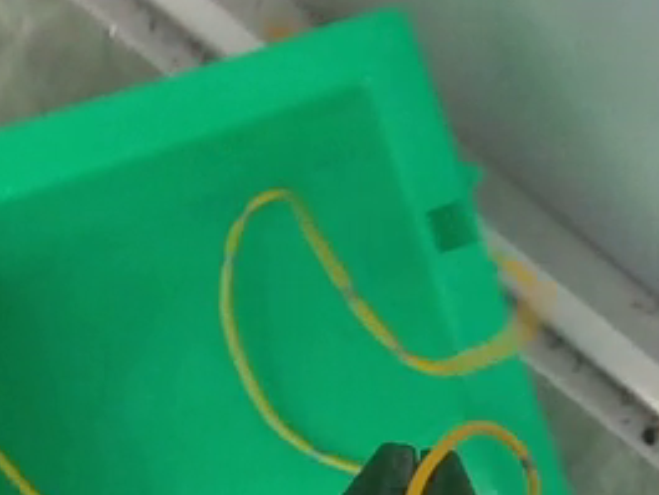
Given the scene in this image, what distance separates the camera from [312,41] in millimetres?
169

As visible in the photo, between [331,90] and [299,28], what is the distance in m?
0.104

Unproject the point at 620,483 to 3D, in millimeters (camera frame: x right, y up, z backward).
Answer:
(68, -55, -245)

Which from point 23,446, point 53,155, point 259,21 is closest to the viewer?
point 53,155

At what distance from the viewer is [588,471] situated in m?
0.244

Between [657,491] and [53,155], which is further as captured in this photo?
[657,491]

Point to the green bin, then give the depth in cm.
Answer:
(6, 317), 23.7 cm

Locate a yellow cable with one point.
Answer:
[478,426]

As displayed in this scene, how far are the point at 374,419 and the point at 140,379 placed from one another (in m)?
0.051

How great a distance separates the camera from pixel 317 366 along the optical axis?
0.241 m

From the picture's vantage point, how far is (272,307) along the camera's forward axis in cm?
24.1

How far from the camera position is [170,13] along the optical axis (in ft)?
0.860

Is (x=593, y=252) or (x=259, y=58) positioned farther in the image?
(x=593, y=252)

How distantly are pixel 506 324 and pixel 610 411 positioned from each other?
0.313 ft

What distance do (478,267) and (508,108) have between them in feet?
0.312

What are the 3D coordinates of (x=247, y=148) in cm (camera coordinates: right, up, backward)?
(-1.3, 1.6, -18.7)

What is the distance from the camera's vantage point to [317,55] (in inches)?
6.64

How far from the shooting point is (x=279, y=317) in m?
0.241

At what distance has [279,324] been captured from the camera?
24.1 centimetres
